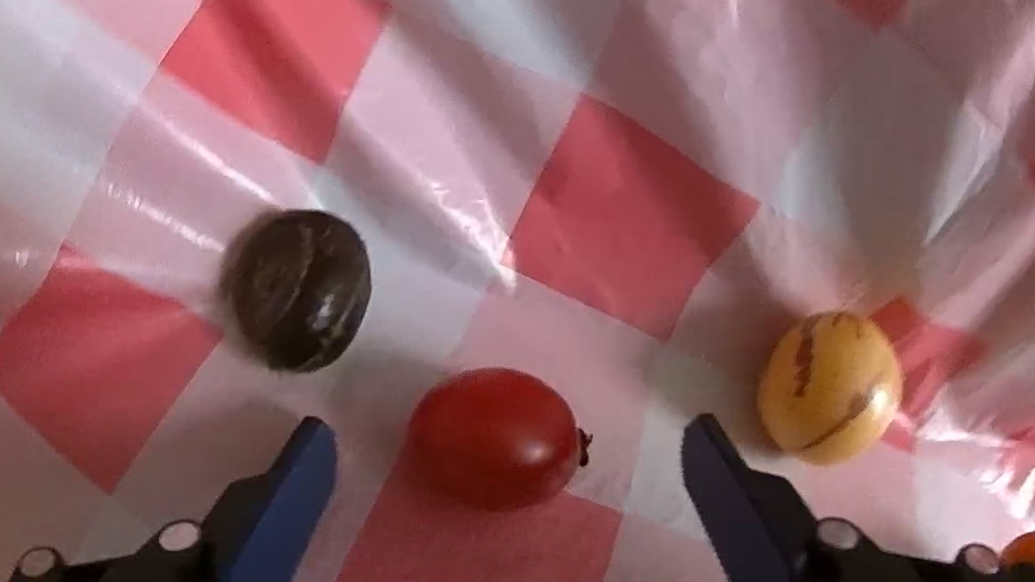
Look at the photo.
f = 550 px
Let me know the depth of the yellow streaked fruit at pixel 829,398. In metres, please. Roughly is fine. about 0.12 metres
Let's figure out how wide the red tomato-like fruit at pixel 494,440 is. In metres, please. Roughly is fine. about 0.04 metres
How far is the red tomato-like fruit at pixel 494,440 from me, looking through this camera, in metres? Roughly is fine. about 0.11 metres
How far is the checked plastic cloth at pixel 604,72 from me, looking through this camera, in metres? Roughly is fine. about 0.13 metres
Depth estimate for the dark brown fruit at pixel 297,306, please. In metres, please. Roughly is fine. about 0.12 metres
